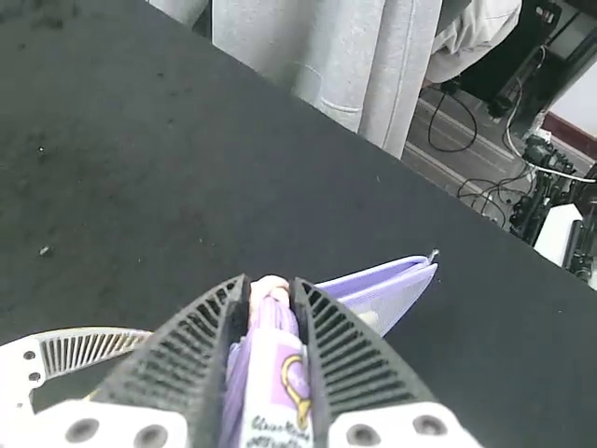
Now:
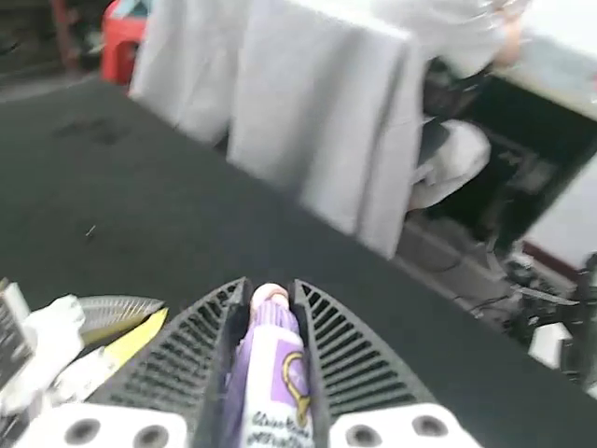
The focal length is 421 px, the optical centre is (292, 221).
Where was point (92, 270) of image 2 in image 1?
[53, 194]
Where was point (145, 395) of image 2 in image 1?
on the gripper
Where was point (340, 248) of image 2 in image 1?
[345, 152]
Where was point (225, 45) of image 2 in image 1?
out of view
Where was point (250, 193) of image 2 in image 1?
[235, 86]
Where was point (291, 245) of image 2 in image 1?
[286, 152]
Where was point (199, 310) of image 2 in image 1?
on the gripper
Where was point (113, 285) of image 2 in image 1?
[79, 211]
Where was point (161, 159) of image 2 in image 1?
[122, 45]
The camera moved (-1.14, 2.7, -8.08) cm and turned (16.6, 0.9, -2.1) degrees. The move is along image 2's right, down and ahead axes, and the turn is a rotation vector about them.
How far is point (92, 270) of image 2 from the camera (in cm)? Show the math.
In image 1: (53, 194)
Lens distortion: small
Without the rotation = (53, 194) rotated by (-16.6, -0.9, 2.1) degrees = (38, 309)
Shift in x = 38 - 92 = -54 px
Pixels from centre = 38 - 292 = -254 px
Depth = (focal length × move right - pixels from centre × move ahead) / shift = (421 × (-1.14) - (-254) × (-8.08)) / (-54) = (-479.94 - 2052.32) / (-54) = -2532.26 / (-54) = 46.9 cm
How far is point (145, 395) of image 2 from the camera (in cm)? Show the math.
In image 1: it moves with the camera, so can't triangulate
Depth by eye ≈ 8.4 cm
